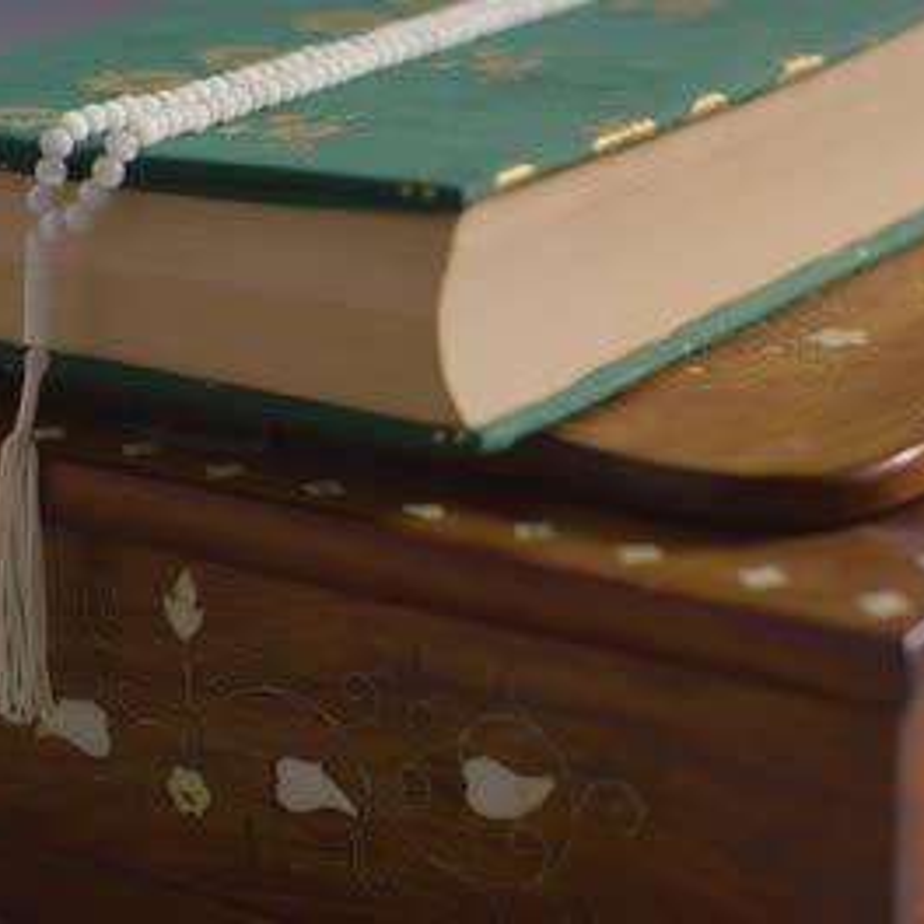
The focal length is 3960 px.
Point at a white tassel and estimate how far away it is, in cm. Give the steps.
Location: (19, 568)
Edge pixels: (15, 722), (29, 348)
Size in the image = √((29 - 15)² + (722 - 348)²) = 374 px
Real size ≈ 8.5 cm
Depth = focal length · real size / size in the image = 3960 · 8.5 / 374 = 90.0 cm
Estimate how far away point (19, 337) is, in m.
0.904
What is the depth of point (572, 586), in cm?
81.2
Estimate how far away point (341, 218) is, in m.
0.836
